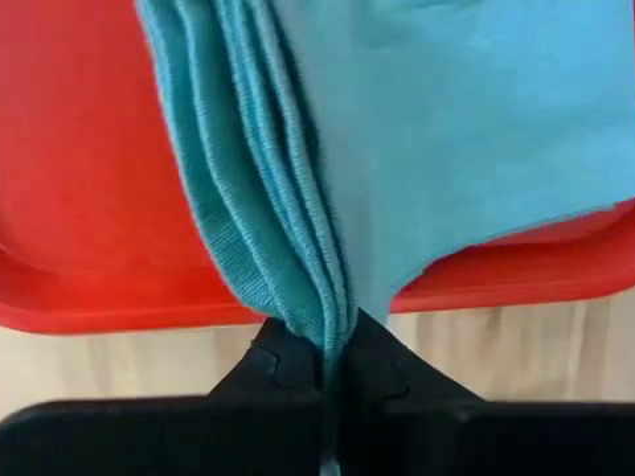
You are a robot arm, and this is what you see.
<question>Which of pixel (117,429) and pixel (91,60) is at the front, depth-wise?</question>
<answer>Pixel (117,429) is closer.</answer>
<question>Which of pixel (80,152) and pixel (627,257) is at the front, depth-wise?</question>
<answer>Pixel (80,152) is closer.</answer>
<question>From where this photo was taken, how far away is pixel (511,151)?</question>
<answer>19.4 centimeters, roughly.</answer>
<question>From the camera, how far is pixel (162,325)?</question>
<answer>Close to 18.3 centimeters.</answer>
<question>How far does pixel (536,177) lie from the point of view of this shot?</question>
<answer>Looks like 19.9 centimeters.</answer>
